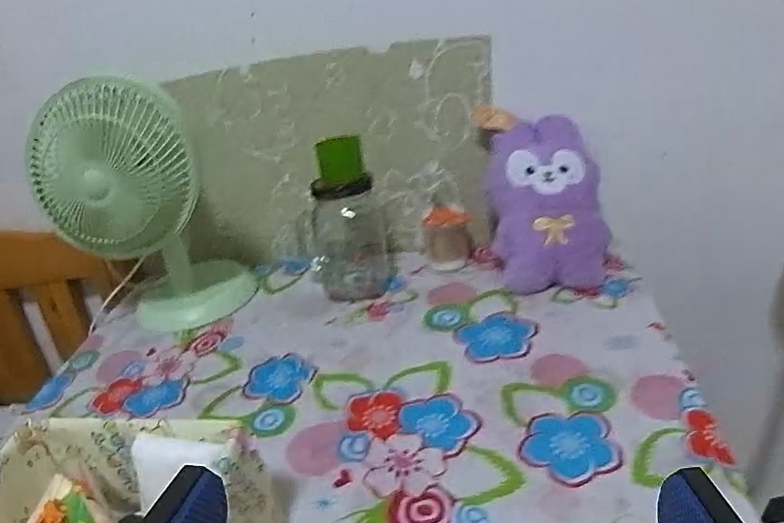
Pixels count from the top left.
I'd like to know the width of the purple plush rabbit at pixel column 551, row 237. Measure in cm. 12.3 cm
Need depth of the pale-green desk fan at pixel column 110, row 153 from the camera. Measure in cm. 50.9 cm
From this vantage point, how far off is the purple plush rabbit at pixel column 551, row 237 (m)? 0.634 m
